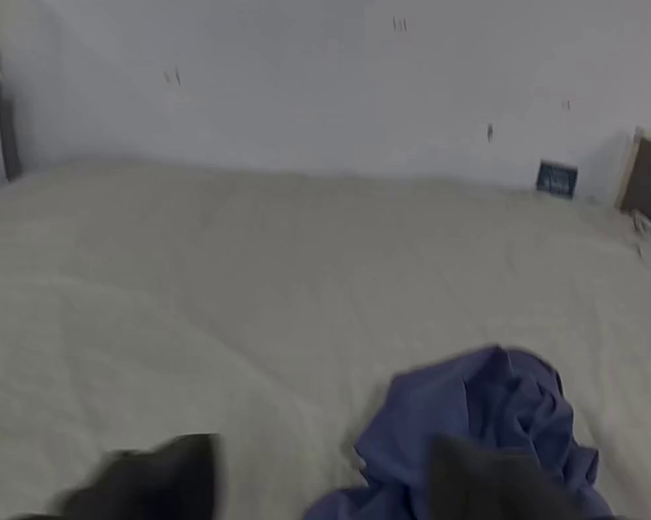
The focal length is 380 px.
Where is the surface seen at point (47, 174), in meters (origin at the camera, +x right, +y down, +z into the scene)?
(-0.759, -0.240, 0.827)

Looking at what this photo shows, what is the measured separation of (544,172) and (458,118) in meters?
0.381

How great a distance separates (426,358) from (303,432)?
16.6cm

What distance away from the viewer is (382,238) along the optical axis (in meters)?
0.662

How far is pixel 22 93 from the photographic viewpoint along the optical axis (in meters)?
0.931

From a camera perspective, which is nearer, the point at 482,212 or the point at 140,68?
the point at 482,212

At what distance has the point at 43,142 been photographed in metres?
1.021

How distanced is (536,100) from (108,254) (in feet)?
4.107

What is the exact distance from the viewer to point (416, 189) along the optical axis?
0.976m

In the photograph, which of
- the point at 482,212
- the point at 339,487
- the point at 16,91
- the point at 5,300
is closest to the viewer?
the point at 339,487

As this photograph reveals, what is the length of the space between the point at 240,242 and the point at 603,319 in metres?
0.597

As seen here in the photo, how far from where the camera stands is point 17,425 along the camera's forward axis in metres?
0.238

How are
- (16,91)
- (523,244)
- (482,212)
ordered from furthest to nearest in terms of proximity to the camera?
(16,91), (482,212), (523,244)

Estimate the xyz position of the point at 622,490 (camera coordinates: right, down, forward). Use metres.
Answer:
(0.285, 0.217, 0.236)

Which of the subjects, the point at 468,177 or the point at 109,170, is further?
the point at 468,177

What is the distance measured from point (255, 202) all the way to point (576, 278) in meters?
0.652

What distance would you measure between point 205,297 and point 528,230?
0.707 meters

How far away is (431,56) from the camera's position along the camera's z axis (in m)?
0.977

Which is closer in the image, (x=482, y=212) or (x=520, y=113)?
(x=482, y=212)

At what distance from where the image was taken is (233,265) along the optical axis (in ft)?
1.706

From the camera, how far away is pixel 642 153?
982 millimetres

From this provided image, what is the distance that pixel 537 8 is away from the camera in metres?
0.888

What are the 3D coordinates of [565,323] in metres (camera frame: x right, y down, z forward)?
(0.349, 0.090, 0.469)
